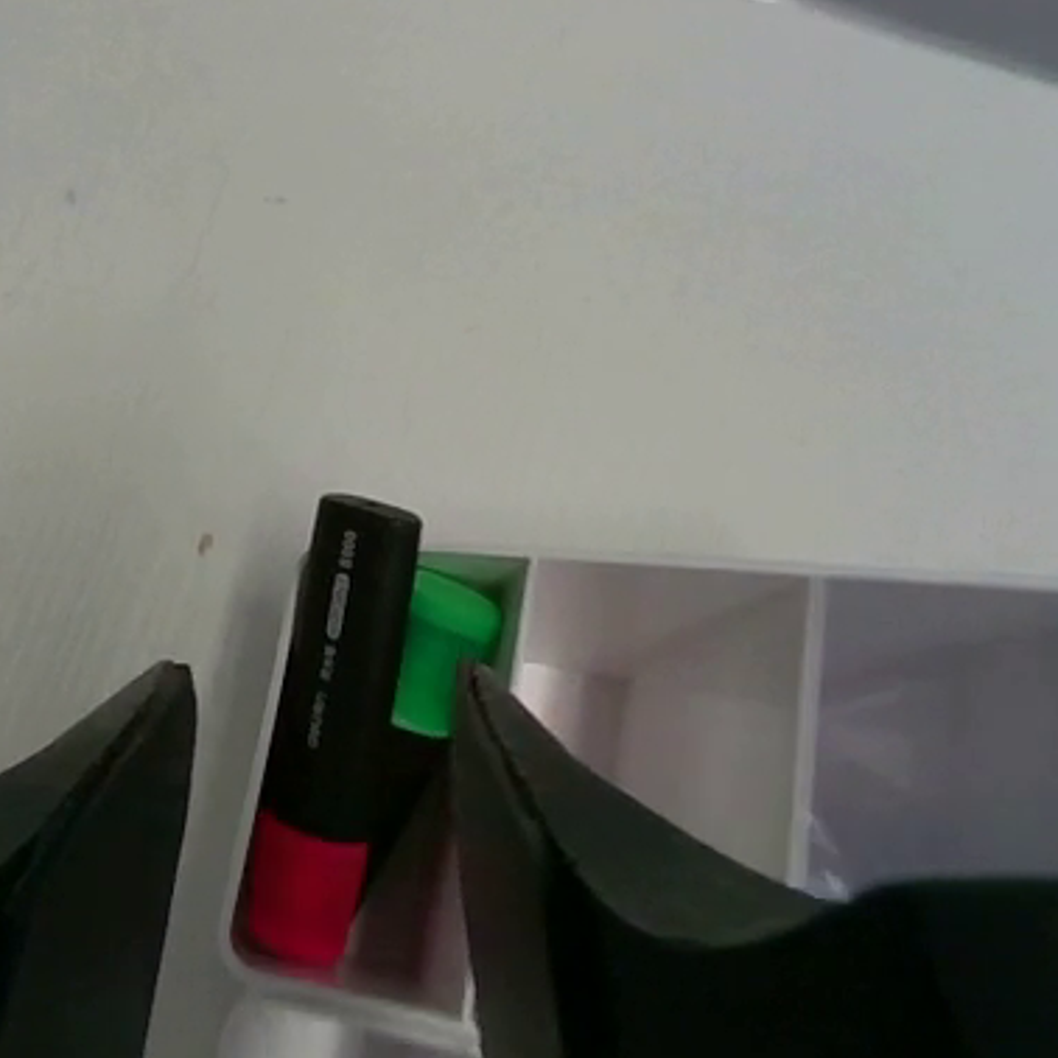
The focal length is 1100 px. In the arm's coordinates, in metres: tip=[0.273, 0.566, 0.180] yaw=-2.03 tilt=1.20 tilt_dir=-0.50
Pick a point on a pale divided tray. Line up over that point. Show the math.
Pale divided tray: at (787, 603)
Spot straight below the gripper: (287, 772)
Error right in the image ≈ 0.094 m
Error up in the image ≈ 0.030 m
Image right, in the arm's axes = (cos(yaw), sin(yaw)) = (cos(-2.03), sin(-2.03)) = (-0.443, -0.896)
Image up, in the arm's axes = (-sin(yaw), cos(yaw)) = (0.896, -0.443)
Move = error right * image right + error up * image up = 0.094 * (-0.443, -0.896) + 0.030 * (0.896, -0.443) = (-0.015, -0.098) m
Goal = tip + move = (0.273, 0.566) + (-0.015, -0.098) = (0.258, 0.468) m
Length of the move = sqrt((-0.015)^2 + (-0.098)^2) = 0.099 m
Lined up already (within 0.02 m)? 0.099 >= 0.02, so no
